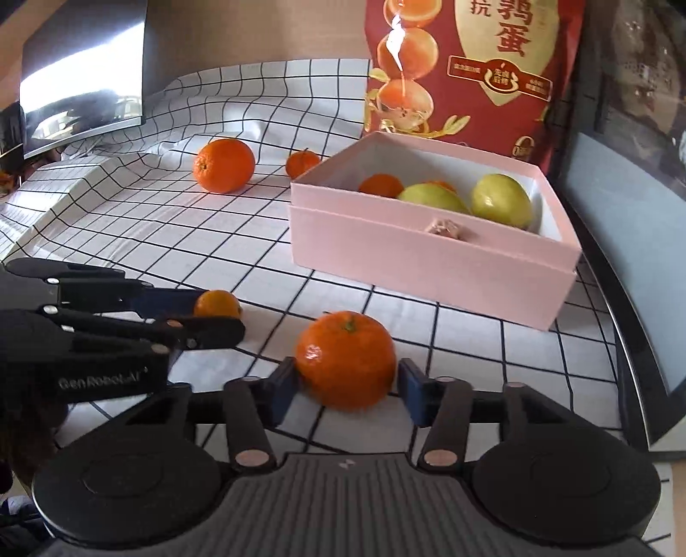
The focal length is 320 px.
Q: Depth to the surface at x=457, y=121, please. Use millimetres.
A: 314 mm
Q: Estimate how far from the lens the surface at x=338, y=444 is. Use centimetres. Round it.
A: 14 cm
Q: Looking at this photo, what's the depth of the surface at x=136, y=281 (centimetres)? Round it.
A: 16 cm
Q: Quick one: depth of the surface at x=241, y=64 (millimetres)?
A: 455 mm
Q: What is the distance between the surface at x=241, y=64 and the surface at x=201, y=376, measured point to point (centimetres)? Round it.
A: 55 cm
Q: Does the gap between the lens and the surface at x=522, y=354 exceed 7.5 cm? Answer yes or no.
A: yes
